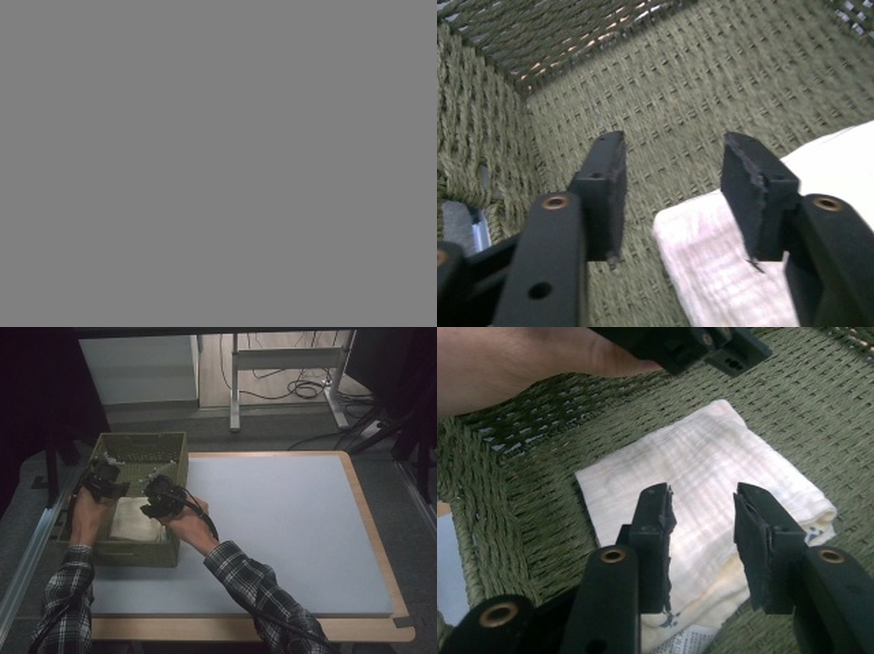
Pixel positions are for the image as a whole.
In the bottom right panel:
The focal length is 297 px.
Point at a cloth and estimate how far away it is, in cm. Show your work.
Pixel: (703, 491)
Endpoints: (659, 429), (747, 598)
Size in pixels = √((747 − 659)² + (598 − 429)²) = 191 px
Physical size ≈ 13.7 cm
Distance = focal length × physical size / size in pixels = 297 × 13.7 / 191 = 21.3 cm
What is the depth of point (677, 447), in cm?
21.9
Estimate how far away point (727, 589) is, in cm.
17.1
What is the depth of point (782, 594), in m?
0.07
